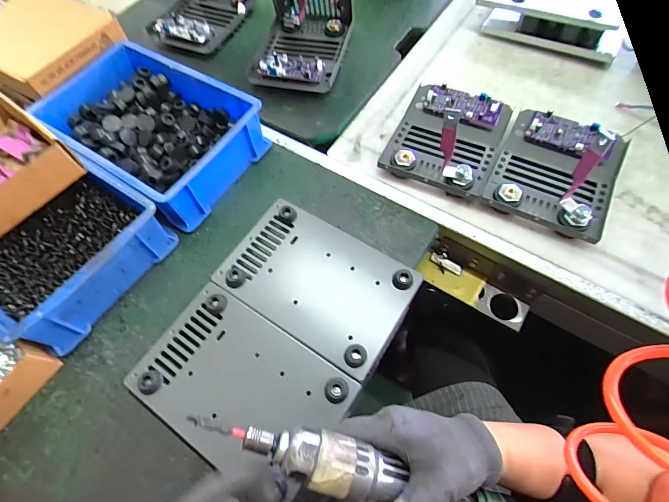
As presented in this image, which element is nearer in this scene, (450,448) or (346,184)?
(450,448)

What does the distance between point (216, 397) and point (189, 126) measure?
1.351ft

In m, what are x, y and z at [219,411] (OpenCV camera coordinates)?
(-0.125, 0.175, 0.395)

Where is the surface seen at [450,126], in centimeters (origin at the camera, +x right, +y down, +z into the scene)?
(14.3, -15.4, 44.8)

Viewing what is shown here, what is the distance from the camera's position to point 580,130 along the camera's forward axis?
0.539 m

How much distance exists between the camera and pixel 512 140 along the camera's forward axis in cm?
56.5

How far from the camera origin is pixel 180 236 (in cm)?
51.2

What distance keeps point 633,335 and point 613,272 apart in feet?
0.270

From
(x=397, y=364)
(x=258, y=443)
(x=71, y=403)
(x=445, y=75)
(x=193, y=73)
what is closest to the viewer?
(x=258, y=443)

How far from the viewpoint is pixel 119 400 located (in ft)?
1.373

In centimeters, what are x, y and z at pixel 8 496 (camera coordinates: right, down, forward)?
(-34.2, 25.7, 38.2)

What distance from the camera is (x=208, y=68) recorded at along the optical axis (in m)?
0.686

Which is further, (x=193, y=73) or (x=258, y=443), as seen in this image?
(x=193, y=73)

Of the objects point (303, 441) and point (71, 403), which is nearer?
point (303, 441)

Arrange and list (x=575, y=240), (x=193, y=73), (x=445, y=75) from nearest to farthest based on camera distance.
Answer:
(x=575, y=240) < (x=193, y=73) < (x=445, y=75)

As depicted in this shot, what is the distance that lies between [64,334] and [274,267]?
0.251 m

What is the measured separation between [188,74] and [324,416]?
514 mm

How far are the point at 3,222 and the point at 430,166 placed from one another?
1.796 ft

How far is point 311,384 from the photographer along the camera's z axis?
39.7 cm

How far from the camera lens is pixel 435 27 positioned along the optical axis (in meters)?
0.722

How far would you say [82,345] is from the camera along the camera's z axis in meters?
0.447

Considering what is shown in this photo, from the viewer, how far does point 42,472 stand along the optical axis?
39.1 centimetres

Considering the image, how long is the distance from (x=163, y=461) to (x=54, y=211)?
350 mm
